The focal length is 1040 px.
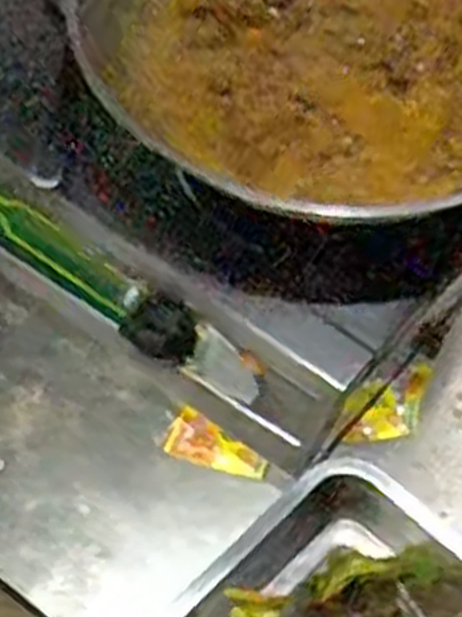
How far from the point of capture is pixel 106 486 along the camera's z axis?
2.584 ft

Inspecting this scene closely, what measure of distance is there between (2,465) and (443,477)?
340 millimetres

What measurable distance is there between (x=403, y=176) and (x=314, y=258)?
0.09m

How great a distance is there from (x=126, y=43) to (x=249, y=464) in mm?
318

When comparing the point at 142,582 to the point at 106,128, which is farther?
the point at 106,128

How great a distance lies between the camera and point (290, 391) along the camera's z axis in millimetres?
739

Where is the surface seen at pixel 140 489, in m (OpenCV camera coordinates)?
(-0.069, 0.138, 0.787)

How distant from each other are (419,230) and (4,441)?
0.35 meters

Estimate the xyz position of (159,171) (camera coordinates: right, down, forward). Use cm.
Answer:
(-5.2, -9.8, 78.5)

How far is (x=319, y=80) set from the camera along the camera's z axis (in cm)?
80.0

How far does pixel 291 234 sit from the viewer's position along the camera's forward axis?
75.3 centimetres

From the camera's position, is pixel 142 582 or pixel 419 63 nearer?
pixel 142 582

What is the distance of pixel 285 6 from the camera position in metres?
0.83

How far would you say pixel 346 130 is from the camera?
77.5 centimetres

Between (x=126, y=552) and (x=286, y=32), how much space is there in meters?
0.41

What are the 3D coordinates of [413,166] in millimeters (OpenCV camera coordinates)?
(132, -101, 762)

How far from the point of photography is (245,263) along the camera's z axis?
755 millimetres

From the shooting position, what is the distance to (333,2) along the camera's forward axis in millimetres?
839

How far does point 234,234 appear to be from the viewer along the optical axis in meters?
0.76

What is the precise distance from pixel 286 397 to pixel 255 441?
0.04 metres
